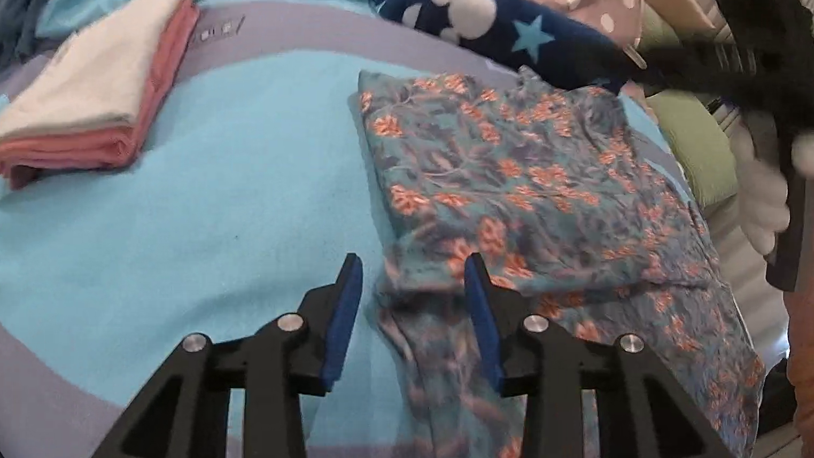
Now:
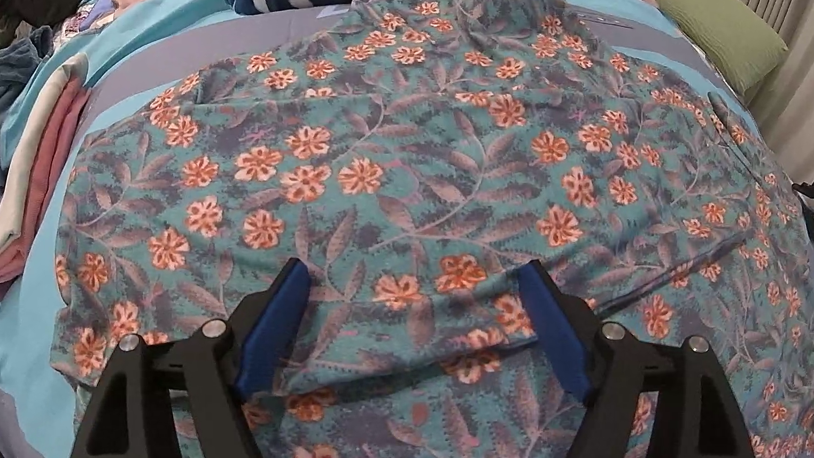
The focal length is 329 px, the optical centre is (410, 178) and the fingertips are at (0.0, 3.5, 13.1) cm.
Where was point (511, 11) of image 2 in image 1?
[603, 118]
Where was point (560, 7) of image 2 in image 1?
[624, 124]
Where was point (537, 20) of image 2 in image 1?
[613, 128]
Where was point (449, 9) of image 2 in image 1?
[571, 105]
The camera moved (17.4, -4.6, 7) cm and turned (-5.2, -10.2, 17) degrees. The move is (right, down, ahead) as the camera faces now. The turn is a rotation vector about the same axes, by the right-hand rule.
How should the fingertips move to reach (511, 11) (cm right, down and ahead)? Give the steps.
In image 1: (603, 118)
Lens distortion: too large to triangulate
Estimated depth ~ 21.1 cm
Right of the camera ~ 7.4 cm
Down from the camera ~ -12.3 cm
From the fingertips = (right, down, depth) - fingertips = (7.4, -12.3, 21.1) - (0.0, 3.5, 13.1) = (7.4, -15.8, 8.0) cm
Between the fingers? no
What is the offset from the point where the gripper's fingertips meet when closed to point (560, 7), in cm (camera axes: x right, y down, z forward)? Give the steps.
In image 1: (624, 124)
Lens distortion: too large to triangulate
Estimated depth ~ 22.2 cm
Right of the camera ~ 12.2 cm
Down from the camera ~ -13.9 cm
From the fingertips = (right, down, depth) - fingertips = (12.2, -13.9, 22.2) - (0.0, 3.5, 13.1) = (12.2, -17.4, 9.1) cm
Between the fingers? no
